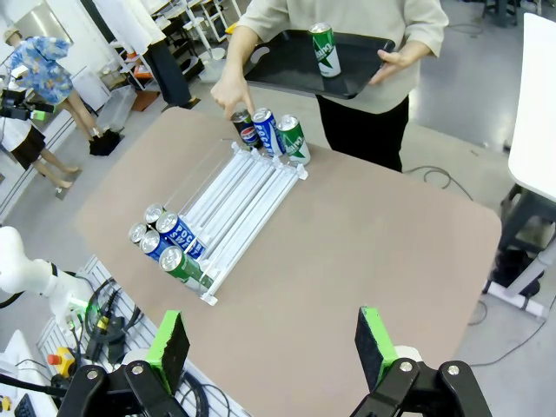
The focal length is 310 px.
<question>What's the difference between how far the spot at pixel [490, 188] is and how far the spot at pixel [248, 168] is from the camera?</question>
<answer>Around 676 millimeters deeper.</answer>
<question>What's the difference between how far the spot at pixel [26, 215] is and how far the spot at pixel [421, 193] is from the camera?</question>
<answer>Around 2281 millimeters deeper.</answer>
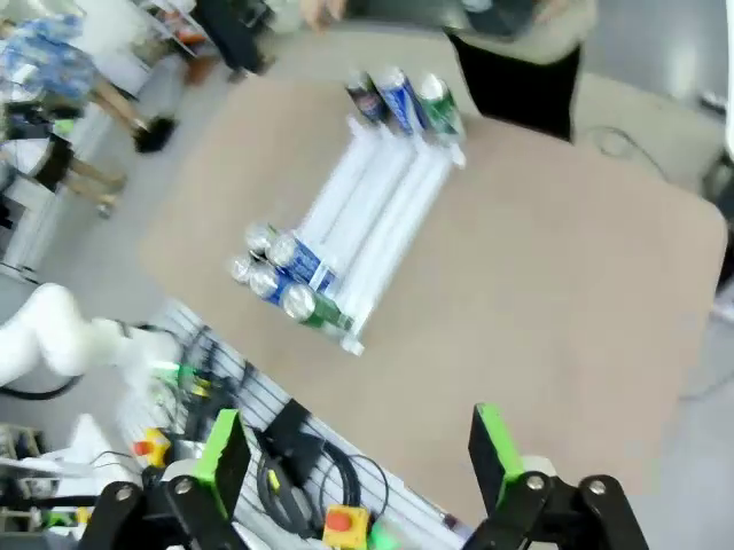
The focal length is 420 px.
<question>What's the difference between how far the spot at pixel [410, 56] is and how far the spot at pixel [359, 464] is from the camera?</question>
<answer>Around 1245 millimeters deeper.</answer>
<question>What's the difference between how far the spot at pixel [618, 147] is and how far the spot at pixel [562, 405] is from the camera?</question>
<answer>Around 928 millimeters deeper.</answer>
